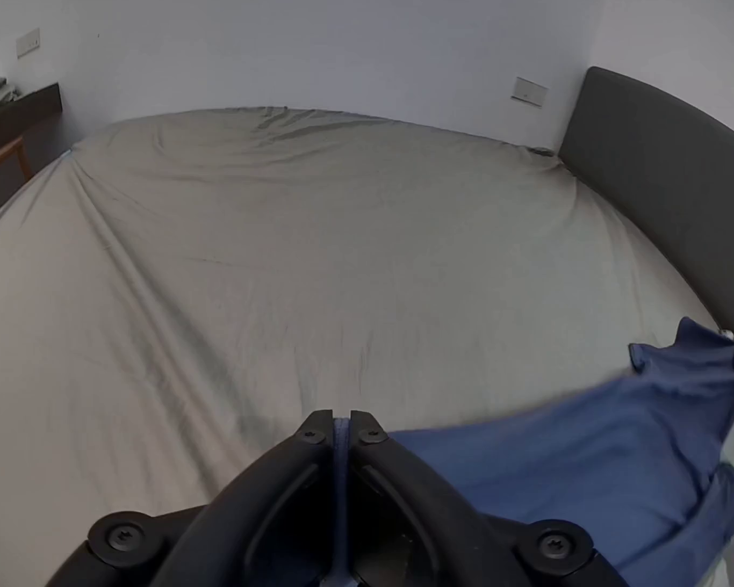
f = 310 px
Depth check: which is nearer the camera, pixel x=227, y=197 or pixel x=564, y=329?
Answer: pixel x=564, y=329
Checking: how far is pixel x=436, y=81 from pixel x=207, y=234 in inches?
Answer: 40.6
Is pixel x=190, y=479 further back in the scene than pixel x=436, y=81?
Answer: no
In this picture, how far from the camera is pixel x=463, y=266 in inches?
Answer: 17.7
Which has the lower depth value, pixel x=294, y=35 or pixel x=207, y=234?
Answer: pixel x=207, y=234
